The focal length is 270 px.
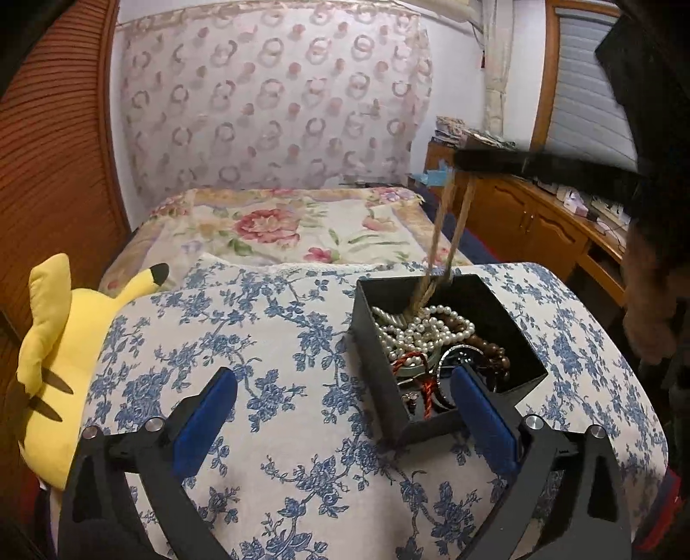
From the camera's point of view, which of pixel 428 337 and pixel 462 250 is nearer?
pixel 428 337

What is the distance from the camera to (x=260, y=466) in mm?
148

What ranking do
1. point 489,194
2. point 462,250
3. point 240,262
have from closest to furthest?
1. point 240,262
2. point 462,250
3. point 489,194

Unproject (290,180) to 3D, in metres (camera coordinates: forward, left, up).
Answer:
(1.861, 0.413, 0.859)

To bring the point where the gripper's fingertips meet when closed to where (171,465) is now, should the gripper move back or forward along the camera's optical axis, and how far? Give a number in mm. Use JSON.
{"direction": "back", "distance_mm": 80}

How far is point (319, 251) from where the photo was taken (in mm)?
861

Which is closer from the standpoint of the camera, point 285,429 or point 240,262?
point 285,429

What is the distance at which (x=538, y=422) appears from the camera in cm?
6.2

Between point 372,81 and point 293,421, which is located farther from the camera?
point 372,81

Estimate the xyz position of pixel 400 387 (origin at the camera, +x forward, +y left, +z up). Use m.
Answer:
(0.205, -0.046, -0.077)

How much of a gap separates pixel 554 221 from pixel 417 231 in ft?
2.65

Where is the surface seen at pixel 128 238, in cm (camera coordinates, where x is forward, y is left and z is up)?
(83.3, 91.9, 23.5)

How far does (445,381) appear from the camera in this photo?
0.694ft

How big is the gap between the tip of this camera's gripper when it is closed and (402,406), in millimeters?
45

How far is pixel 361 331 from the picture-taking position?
218 mm

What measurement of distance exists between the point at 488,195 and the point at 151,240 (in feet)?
5.99

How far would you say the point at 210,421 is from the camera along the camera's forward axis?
0.267 feet

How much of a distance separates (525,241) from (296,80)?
5.892ft

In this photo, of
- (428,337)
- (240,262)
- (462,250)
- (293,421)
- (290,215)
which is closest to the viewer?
(293,421)

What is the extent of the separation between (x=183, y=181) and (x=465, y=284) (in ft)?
6.71

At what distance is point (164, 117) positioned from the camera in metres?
1.21

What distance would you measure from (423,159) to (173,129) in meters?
2.02

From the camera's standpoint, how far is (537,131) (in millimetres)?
1252

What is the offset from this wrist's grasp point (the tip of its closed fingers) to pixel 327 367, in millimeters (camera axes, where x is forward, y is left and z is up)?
(89, 15, -28)

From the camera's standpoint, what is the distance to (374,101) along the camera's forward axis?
158.3cm

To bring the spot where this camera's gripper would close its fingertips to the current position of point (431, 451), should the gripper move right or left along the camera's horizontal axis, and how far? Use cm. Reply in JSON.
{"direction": "right", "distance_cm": 6.5}

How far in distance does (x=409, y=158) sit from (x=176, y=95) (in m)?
1.88
